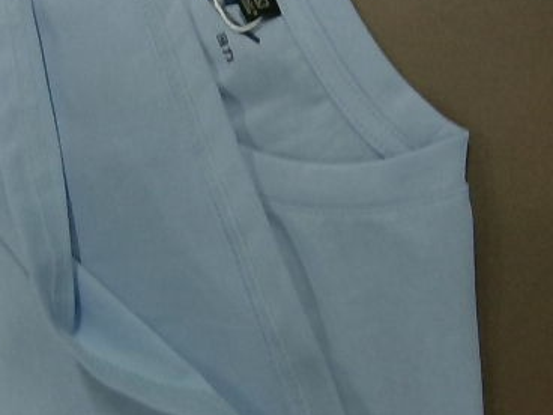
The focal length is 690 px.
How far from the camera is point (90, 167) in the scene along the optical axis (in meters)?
0.28

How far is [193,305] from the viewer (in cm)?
26.8

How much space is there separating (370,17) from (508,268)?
0.341 ft

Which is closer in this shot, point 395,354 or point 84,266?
point 395,354

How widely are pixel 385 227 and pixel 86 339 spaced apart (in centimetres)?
12.7

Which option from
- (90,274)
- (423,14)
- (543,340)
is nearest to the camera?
(543,340)

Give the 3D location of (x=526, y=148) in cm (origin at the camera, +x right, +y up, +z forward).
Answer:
(8.5, 2.1, 24.5)

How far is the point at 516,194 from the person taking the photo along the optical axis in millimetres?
245

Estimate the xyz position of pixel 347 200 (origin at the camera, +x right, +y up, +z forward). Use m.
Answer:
(0.026, 0.003, 0.258)

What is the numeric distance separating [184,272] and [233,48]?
0.299 feet

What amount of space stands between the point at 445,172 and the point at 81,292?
0.491 ft

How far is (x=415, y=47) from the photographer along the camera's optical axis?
0.26 m

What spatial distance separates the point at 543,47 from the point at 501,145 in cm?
3.7

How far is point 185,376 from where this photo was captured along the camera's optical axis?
0.27 meters

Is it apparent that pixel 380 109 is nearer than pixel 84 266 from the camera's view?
Yes

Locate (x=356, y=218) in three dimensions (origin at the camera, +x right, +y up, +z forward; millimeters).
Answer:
(29, -4, 257)

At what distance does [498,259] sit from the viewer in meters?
0.24

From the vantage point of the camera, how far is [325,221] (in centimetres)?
26.0

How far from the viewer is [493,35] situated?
251 mm

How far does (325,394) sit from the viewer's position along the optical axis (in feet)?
0.83

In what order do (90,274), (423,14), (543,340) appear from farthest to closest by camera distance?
(90,274)
(423,14)
(543,340)

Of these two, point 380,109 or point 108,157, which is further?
point 108,157

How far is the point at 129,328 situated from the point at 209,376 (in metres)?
0.04
